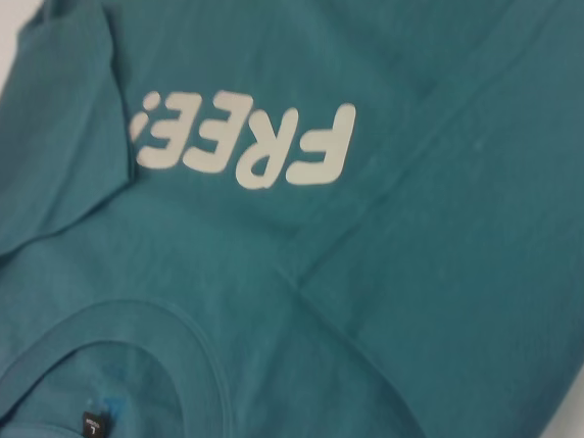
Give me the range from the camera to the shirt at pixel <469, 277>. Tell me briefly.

Roughly 27.0 cm from the viewpoint.

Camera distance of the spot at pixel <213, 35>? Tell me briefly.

The camera is 43.1 cm from the spot at pixel <213, 35>.

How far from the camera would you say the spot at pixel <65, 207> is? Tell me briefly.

43.1 cm, roughly.

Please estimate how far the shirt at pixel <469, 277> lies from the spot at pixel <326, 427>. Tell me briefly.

Around 9.1 cm.

